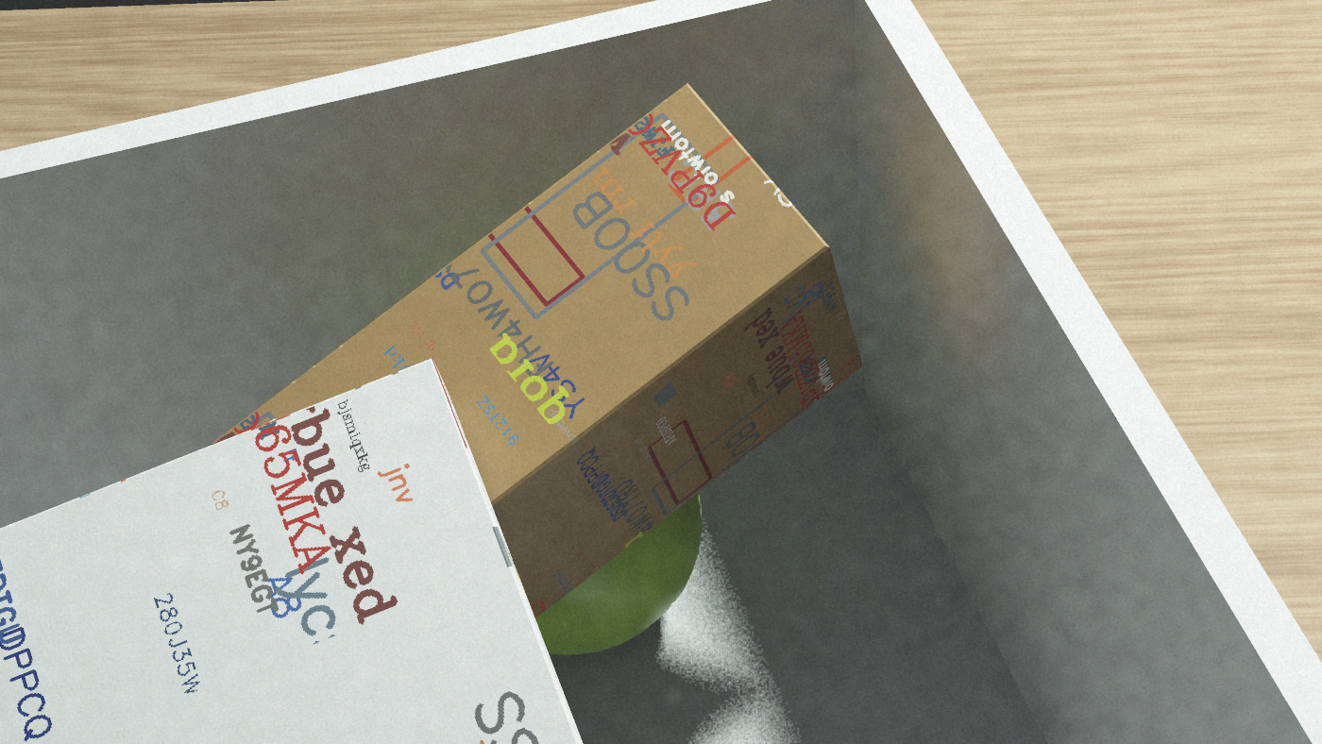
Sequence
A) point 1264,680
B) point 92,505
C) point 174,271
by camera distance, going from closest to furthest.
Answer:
point 1264,680 < point 92,505 < point 174,271

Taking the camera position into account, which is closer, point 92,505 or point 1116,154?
point 92,505

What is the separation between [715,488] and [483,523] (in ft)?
0.800

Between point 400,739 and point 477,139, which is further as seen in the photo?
point 477,139

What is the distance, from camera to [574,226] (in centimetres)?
82.7

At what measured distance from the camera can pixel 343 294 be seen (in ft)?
3.100

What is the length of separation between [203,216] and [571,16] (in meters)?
0.325

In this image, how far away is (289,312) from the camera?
3.095 ft

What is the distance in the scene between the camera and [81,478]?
962 mm

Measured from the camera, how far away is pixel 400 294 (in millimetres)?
952

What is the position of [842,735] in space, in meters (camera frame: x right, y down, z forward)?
(0.054, 0.109, 0.927)

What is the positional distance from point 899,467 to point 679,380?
0.671 feet

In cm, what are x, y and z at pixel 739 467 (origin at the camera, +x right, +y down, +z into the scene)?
(2.6, 3.1, 101.3)

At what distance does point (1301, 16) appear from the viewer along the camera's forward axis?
46.30 inches

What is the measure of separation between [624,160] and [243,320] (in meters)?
0.165

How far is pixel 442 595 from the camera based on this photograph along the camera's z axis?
764 millimetres

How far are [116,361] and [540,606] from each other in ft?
0.513

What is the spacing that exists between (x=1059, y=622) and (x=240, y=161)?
271mm

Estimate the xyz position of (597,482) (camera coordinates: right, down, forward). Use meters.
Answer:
(-0.017, 0.030, 0.839)

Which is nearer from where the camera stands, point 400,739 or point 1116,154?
point 400,739

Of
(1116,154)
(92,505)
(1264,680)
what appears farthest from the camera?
(1116,154)

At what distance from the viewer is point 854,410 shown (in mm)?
1030

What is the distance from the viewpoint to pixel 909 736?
92.5 cm
